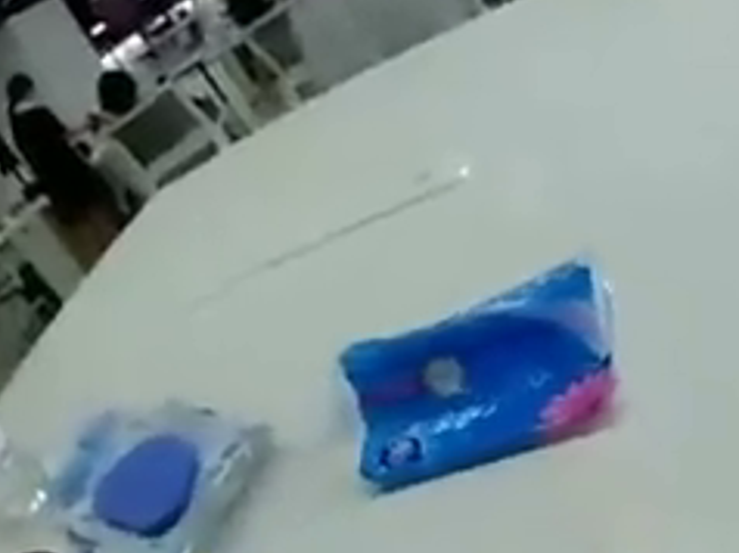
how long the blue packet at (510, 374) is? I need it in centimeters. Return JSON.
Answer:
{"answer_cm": 12.7}
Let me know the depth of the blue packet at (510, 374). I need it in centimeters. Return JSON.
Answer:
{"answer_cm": 30.1}
